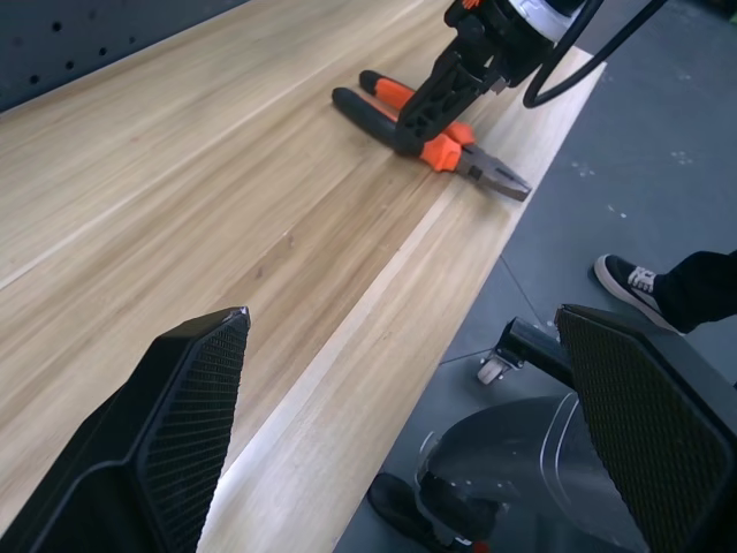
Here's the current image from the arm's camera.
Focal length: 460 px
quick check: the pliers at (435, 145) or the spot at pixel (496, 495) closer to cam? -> pliers at (435, 145)
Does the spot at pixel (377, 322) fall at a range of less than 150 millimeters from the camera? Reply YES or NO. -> NO
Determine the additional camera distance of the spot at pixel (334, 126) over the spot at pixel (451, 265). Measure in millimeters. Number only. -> 46
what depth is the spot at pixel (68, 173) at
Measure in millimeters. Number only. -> 253
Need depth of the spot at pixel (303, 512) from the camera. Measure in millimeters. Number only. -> 188
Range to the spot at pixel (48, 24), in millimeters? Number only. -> 259
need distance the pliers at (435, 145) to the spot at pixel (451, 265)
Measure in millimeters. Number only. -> 90
